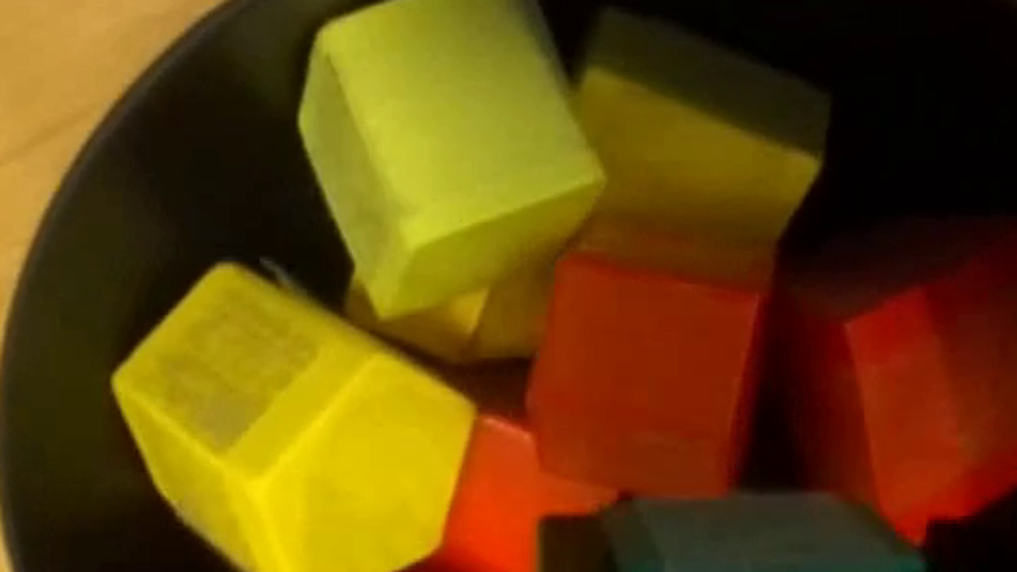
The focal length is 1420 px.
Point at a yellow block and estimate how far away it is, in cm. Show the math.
Position in the image: (296, 429)
Edge pixels: (140, 346), (437, 538)
Span in the image = √((437 − 140)² + (538 − 346)²) = 354 px
Actual span ≈ 5.2 cm
Distance = focal length × actual span / span in the image = 1420 × 5.2 / 354 = 20.9 cm
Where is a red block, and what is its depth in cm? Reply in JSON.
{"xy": [923, 323], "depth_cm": 19.7}
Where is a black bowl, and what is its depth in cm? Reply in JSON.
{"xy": [992, 114], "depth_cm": 19.4}
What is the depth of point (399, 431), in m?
0.201
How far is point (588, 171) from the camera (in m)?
0.185
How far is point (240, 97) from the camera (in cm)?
19.1
